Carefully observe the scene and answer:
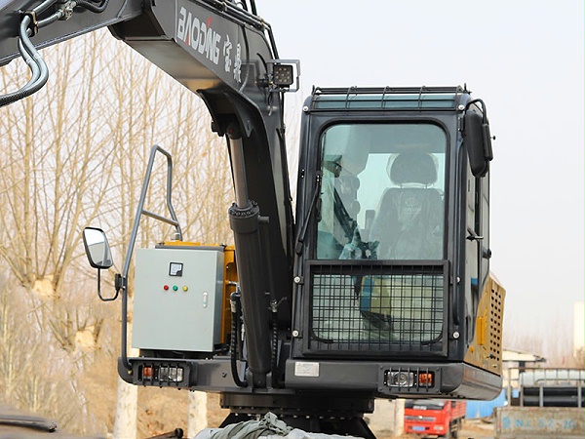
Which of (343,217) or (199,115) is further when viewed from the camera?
(199,115)

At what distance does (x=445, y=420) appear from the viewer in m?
52.9

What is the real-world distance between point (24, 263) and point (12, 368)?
6.65 ft

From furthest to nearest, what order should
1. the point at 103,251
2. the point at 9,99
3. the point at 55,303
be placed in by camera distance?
the point at 55,303 → the point at 103,251 → the point at 9,99

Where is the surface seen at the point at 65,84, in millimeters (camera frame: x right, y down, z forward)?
(-4574, -2725, 39156)

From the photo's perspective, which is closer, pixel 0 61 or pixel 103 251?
pixel 0 61

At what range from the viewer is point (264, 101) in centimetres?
1283

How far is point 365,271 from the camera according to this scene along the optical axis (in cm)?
1289

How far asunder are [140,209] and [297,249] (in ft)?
3.83

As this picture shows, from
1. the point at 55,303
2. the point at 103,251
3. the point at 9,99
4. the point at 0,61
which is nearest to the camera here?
the point at 9,99

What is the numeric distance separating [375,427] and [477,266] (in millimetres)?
44186

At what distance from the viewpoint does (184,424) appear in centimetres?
5553

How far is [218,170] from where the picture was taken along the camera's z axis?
4482 centimetres

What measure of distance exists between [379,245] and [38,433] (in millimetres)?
10212

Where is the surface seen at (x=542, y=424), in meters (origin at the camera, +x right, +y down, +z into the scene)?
(3.55, 2.91, 27.55)

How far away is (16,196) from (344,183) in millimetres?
24947

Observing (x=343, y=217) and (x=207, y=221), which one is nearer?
(x=343, y=217)

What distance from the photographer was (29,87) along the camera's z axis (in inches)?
220

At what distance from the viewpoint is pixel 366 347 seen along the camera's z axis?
1272 cm

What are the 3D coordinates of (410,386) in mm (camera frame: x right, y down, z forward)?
(755, 1066, 12373)

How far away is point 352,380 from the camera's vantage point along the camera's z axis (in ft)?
40.9

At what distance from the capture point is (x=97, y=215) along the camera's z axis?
130 feet

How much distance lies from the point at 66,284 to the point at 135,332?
1157 inches
